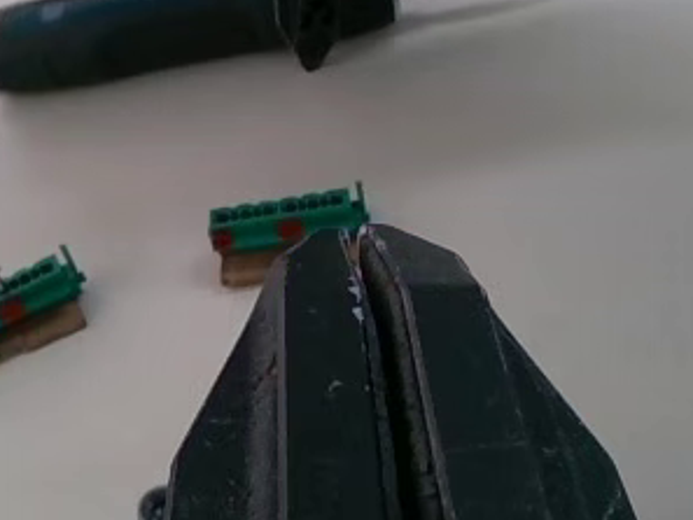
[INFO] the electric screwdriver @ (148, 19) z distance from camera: 355 mm
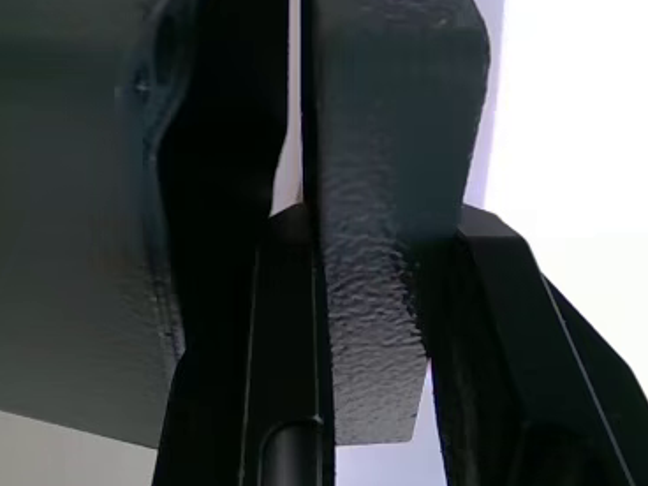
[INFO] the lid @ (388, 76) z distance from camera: 66 mm
